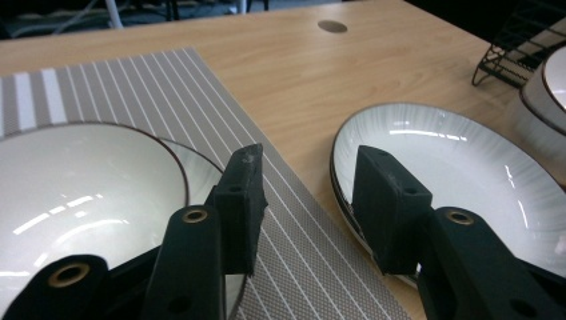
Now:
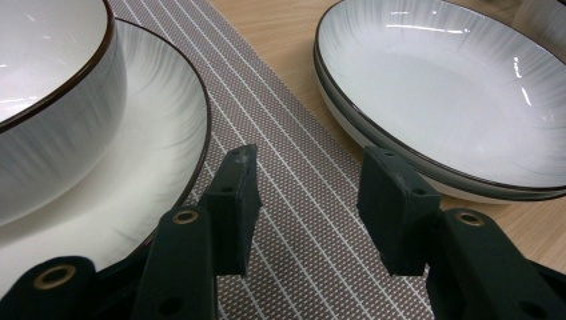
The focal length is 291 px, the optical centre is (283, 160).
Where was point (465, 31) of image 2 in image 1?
[458, 135]
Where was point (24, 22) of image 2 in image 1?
[115, 164]
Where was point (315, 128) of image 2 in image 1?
[332, 229]
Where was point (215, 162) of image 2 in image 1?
hidden
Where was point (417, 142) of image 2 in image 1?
hidden
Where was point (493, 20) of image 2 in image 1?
[482, 127]
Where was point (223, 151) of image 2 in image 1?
hidden
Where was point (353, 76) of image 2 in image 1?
hidden
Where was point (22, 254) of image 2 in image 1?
out of view
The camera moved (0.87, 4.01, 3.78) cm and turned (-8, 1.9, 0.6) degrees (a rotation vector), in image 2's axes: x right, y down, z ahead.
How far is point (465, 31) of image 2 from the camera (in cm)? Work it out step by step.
In image 1: (458, 135)
Lens distortion: small
Corrected for the turn = (458, 135) rotated by (8, -1.9, -0.6) degrees = (448, 92)
Parallax in y = 92 - 31 = 61 px
Pixels from centre = 92 - 160 = -68 px
Depth = (focal length * move down - pixels from centre * move ahead) / parallax = (291 * 4.01 - (-68) * 3.78) / 61 = (1166.91 - (-257.04)) / 61 = 1423.95 / 61 = 23.3 cm
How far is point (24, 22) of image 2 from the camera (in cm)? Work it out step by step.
In image 1: (115, 164)
Lens distortion: small
Corrected for the turn = (115, 164) rotated by (8, -1.9, -0.6) degrees = (100, 125)
Parallax in y = 125 - 22 = 103 px
Pixels from centre = 125 - 160 = -35 px
Depth = (focal length * move down - pixels from centre * move ahead) / parallax = (291 * 4.01 - (-35) * 3.78) / 103 = (1166.91 - (-132.3)) / 103 = 1299.21 / 103 = 12.6 cm
